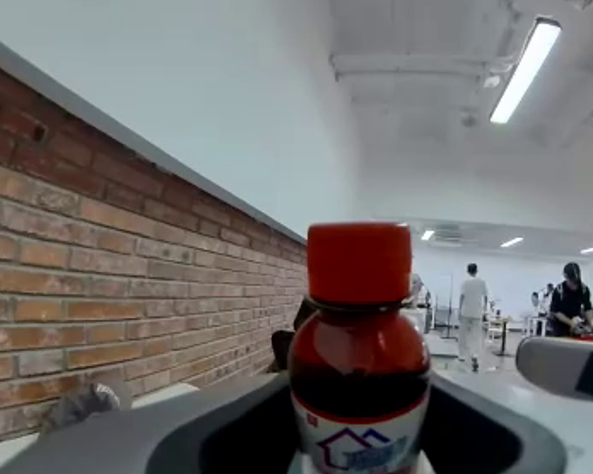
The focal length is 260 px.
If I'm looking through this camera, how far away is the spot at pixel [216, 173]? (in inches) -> 32.5 inches
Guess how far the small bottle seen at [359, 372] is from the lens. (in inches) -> 3.0 inches
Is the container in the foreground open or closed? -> It is closed, with its cap on.
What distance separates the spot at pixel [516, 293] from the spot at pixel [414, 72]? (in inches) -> 224.5 inches
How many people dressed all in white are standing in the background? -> One
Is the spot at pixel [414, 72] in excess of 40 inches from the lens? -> yes
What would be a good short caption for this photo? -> Red-capped bottle beside a brick wall
